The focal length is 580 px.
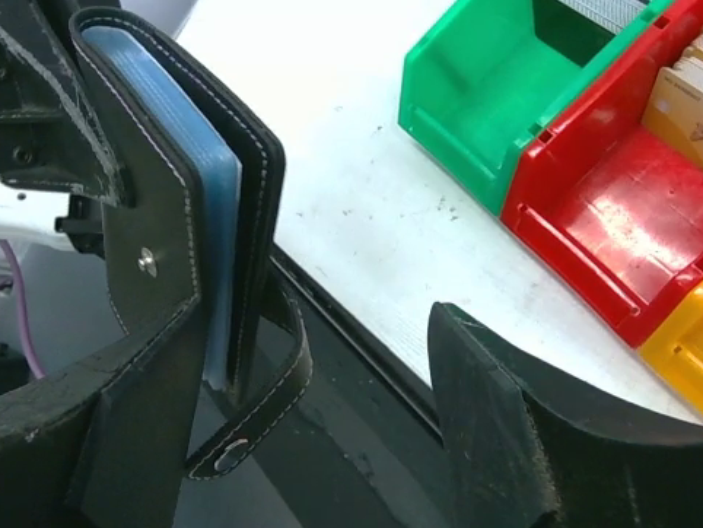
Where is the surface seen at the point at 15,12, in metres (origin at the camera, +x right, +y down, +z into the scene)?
(-0.102, -0.076, 0.165)

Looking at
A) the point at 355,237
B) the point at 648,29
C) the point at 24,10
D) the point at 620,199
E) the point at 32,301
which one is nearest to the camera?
the point at 24,10

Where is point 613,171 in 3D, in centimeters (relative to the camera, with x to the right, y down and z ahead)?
(18.0, -6.4, 39.9)

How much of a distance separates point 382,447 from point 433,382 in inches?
12.89

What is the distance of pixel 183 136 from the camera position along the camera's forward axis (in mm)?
122

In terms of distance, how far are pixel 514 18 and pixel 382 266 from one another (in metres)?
0.218

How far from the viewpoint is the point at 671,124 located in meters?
0.370

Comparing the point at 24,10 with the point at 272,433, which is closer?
the point at 24,10

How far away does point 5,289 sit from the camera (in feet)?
2.497

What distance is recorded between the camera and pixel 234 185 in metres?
0.123

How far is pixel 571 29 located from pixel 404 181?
0.551ft

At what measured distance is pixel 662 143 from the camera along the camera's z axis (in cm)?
38.6

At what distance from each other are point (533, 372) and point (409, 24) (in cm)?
48.2

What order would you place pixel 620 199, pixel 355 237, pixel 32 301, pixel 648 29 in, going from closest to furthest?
pixel 648 29, pixel 620 199, pixel 355 237, pixel 32 301

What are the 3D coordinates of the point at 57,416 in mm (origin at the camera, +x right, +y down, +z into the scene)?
(-37, 19, 71)

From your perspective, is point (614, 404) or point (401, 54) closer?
point (614, 404)

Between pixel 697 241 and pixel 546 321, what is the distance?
0.106 metres

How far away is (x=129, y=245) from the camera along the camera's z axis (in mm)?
170

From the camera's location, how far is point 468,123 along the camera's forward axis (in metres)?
0.463

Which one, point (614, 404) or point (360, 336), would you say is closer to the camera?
point (614, 404)

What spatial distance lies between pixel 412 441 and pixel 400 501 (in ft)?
0.145

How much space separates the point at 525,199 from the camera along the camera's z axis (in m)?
0.380

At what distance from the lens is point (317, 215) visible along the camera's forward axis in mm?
527
